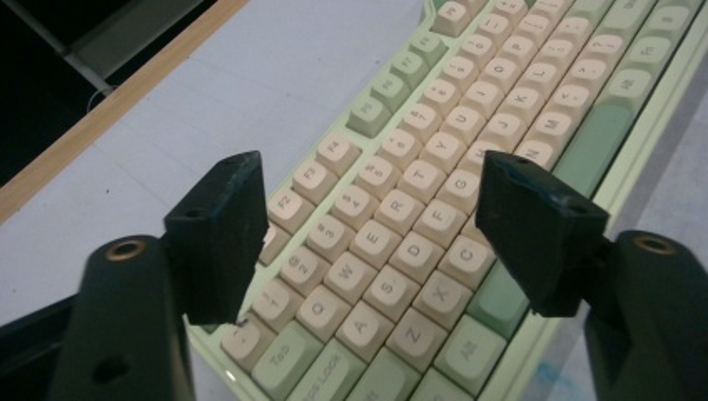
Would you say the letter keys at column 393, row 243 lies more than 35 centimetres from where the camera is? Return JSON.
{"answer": false}
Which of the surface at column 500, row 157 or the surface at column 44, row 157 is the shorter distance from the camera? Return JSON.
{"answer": "surface at column 500, row 157"}
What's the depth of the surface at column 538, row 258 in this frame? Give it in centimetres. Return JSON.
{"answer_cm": 8.4}
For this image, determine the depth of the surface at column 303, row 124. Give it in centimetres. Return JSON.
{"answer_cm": 26.0}
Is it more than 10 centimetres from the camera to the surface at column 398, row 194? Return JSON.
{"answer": true}
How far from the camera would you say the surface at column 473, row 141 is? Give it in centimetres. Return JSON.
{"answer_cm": 17.8}
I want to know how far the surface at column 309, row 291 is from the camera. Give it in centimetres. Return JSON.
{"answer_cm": 15.7}
